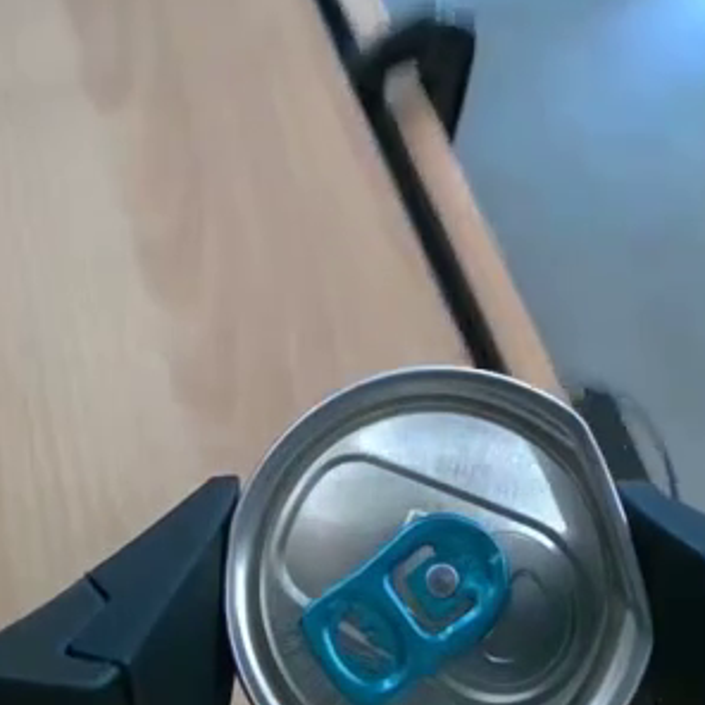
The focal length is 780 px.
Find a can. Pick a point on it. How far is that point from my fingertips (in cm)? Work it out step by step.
Where the fingertips would meet: at (449, 512), depth ≈ 10.9 cm
Can: at (441, 613), depth ≈ 8.7 cm
Ahead = object depth - fingertip depth = 8.7 - 10.9 = -2.2 cm
Right of the fingertips ≈ -0.3 cm
Down from the fingertips ≈ 0.8 cm
Straight-line distance = √(ahead² + right² + down²) = √((-2.2)² + (-0.3)² + 0.8²) = 2.4 cm
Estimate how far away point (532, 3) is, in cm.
161.5
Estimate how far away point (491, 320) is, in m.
0.316
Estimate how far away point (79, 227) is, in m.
0.291
